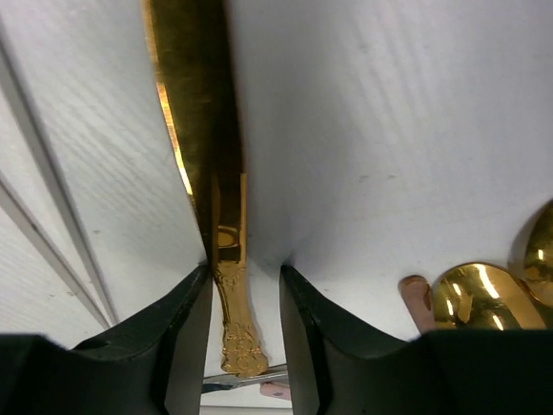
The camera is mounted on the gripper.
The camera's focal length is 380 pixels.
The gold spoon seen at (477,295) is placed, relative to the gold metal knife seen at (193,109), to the right in this shot.
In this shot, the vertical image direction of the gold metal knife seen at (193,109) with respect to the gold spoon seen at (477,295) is up.
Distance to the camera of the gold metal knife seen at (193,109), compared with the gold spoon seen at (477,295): closer.
